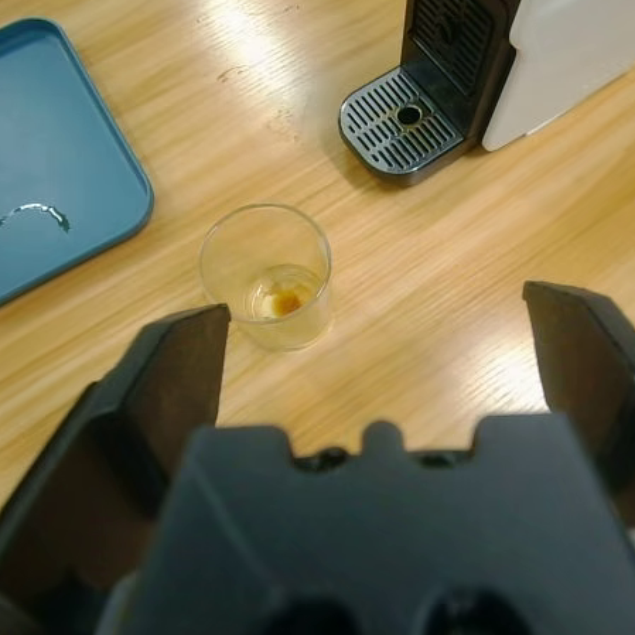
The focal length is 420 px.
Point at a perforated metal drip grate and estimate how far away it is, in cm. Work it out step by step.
Pixel: (392, 122)
Edge pixels: (361, 88), (426, 163)
Size in pixels = sqrt((426 - 361)**2 + (163 - 88)**2) = 99 px
True size ~ 8.0 cm
Depth = focal length * true size / size in pixels = 420 * 8.0 / 99 = 33.9 cm
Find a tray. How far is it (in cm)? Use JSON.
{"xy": [27, 178], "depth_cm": 32.1}
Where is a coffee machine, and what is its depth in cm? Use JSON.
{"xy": [505, 47], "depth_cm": 24.5}
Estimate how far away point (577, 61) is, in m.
0.297
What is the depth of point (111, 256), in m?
0.312
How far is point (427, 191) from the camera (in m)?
0.338
